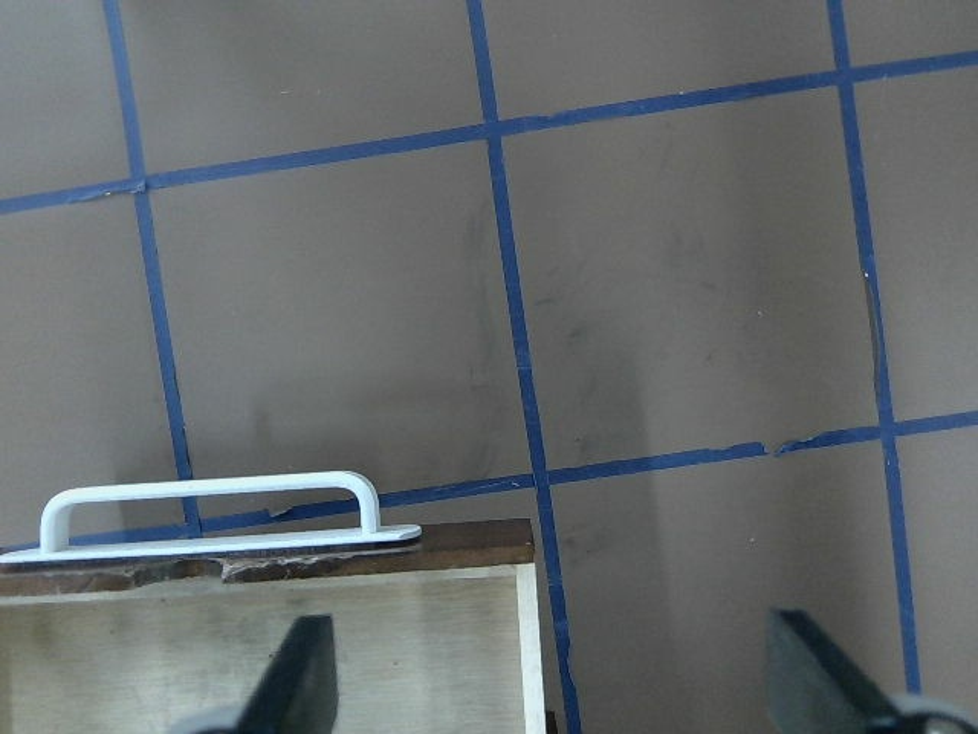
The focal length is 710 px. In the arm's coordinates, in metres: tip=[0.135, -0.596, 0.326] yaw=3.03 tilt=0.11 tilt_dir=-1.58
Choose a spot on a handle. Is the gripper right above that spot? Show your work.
Handle: pixel (55, 519)
Where the gripper would land: (520, 455)
Error right in the image ≈ -0.232 m
Error up in the image ≈ -0.009 m
Image right, in the arm's axes = (cos(yaw), sin(yaw)) = (cos(3.03), sin(3.03)) = (-0.994, 0.111)
Image up, in the arm's axes = (-sin(yaw), cos(yaw)) = (-0.111, -0.994)
Move = error right × image right + error up × image up = -0.232 × (-0.994, 0.111) + (-0.009) × (-0.111, -0.994) = (0.232, -0.017) m
New position = tip + move = (0.135, -0.596) + (0.232, -0.017) = (0.367, -0.613) m
Length of the move = √(0.232² + (-0.017)²) = 0.233 m
Lined up (within 0.02 m)? 0.233 ≥ 0.02, so no
